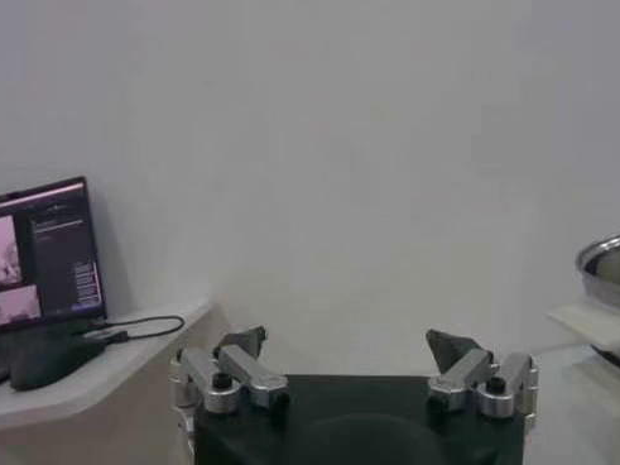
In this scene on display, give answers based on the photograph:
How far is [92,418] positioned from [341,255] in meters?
0.584

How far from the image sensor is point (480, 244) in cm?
66.5

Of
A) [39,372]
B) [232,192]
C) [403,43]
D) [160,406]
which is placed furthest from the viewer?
[160,406]

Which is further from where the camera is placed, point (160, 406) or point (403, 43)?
point (160, 406)

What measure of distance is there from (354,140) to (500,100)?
238 mm

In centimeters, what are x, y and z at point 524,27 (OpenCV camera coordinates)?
(33.0, -31.5, 61.7)

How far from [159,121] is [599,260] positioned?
681 mm

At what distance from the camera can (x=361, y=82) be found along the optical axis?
668mm

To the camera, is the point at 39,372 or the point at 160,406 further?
the point at 160,406

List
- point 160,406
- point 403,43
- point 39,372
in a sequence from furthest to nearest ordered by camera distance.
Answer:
point 160,406 → point 403,43 → point 39,372

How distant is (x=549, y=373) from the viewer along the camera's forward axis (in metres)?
0.604

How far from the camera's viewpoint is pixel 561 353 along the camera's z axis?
65.0 centimetres

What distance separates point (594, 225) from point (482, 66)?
0.306 m

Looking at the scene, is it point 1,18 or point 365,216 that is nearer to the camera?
point 365,216

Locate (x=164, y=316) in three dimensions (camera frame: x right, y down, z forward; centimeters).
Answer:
(-22.0, 12.8, 64.3)

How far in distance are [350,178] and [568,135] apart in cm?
34.7

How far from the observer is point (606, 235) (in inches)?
24.73

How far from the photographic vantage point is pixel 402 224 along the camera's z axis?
2.238 ft

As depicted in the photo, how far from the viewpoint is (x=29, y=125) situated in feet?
2.494

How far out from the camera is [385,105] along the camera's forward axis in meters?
0.666

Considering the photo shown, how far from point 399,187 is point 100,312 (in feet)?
1.779

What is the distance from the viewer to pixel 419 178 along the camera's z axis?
670 millimetres

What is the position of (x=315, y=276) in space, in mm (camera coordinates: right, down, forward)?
(9, 75, 715)
